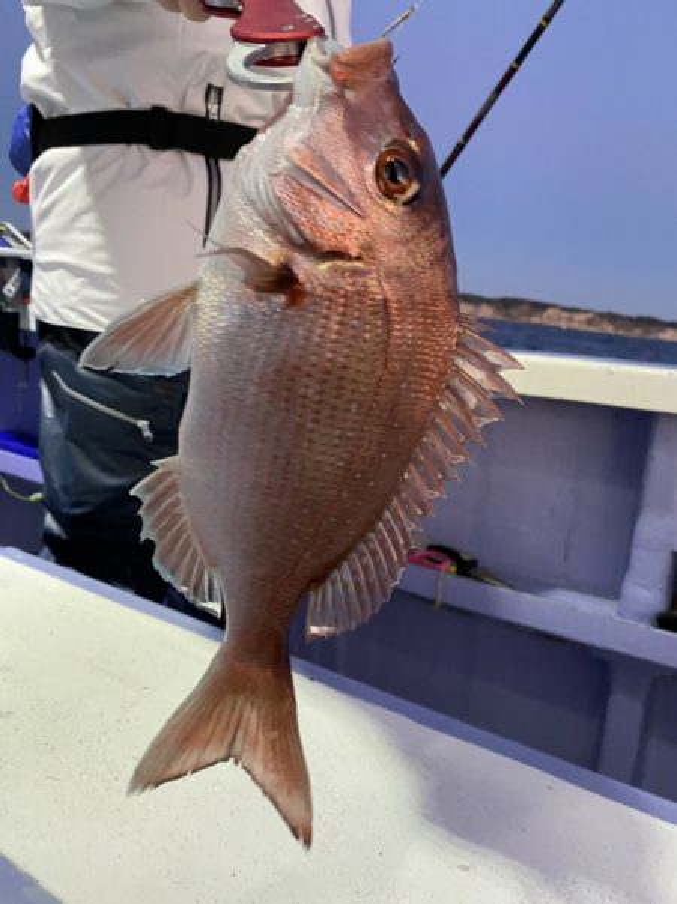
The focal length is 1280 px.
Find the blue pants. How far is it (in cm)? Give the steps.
Position in the image: (104, 462)
Endpoints: (83, 330), (125, 588)
Size in the image = √((125 - 83)² + (588 - 330)²) = 261 px
Physical size ≈ 27.7 cm
Distance from the camera = focal length × physical size / size in the image = 1280 × 27.7 / 261 = 135.8 cm
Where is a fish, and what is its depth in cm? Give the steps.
Position in the image: (304, 406)
Endpoints: (244, 767), (382, 39)
Size in the image = √((382 - 244)² + (767 - 39)²) = 741 px
Physical size ≈ 47.4 cm
Distance from the camera = focal length × physical size / size in the image = 1280 × 47.4 / 741 = 81.9 cm
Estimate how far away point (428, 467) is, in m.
0.842
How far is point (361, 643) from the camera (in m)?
1.726
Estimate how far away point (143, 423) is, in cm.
131.7
